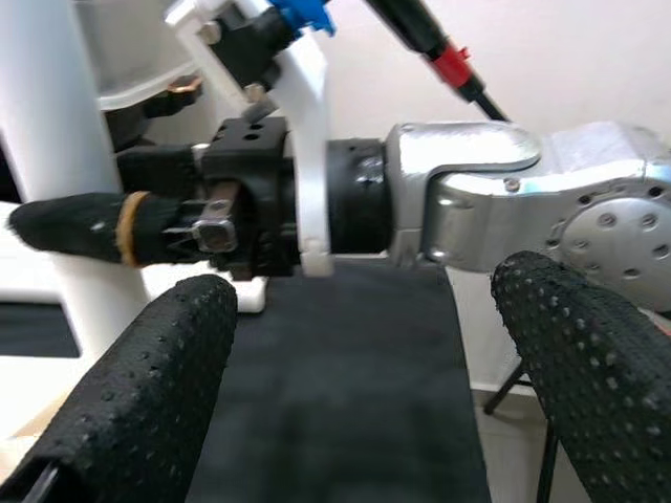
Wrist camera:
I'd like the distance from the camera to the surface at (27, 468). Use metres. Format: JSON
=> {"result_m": 0.052}
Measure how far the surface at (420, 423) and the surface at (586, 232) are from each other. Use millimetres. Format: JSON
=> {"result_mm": 187}
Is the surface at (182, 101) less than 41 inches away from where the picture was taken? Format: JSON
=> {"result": true}
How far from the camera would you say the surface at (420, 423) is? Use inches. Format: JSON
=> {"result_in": 11.5}
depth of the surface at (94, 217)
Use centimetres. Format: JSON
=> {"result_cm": 16.2}
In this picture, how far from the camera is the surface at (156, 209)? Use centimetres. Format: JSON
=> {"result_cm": 16.0}
